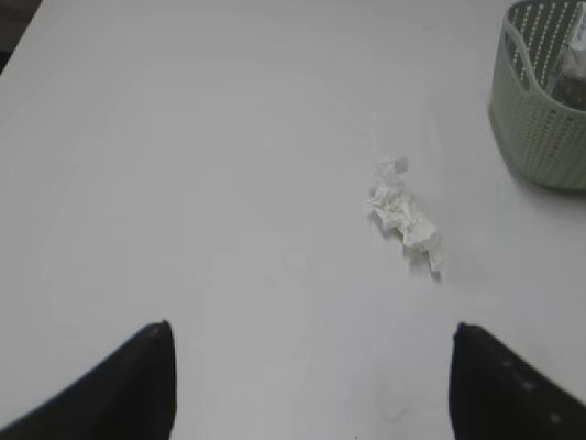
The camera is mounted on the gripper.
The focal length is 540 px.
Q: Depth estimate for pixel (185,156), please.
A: Close to 469 millimeters.
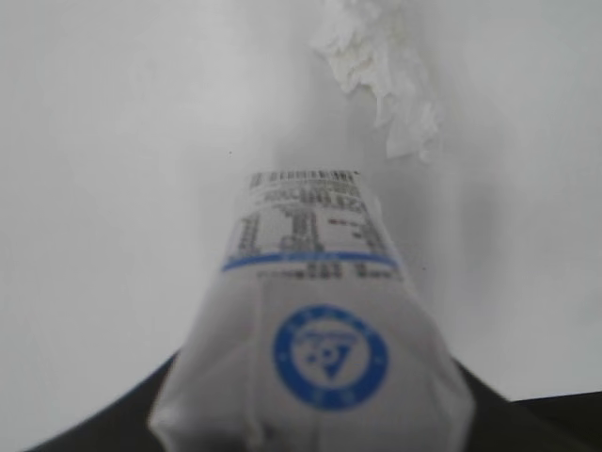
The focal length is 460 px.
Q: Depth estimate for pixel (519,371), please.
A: Close to 266 millimeters.
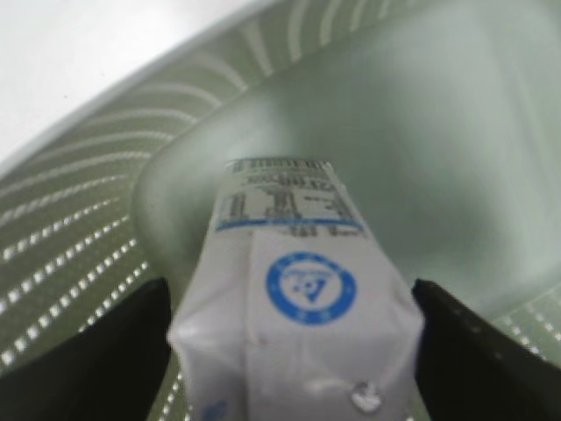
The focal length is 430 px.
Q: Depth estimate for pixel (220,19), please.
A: Close to 150 millimeters.
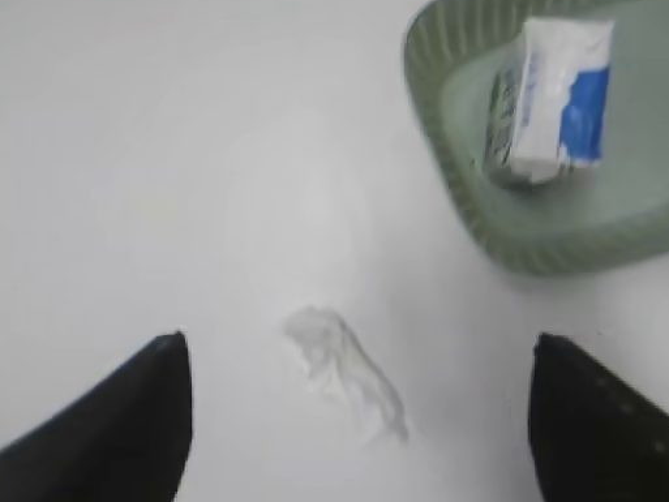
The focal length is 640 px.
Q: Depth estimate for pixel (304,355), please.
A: Close to 373 millimeters.
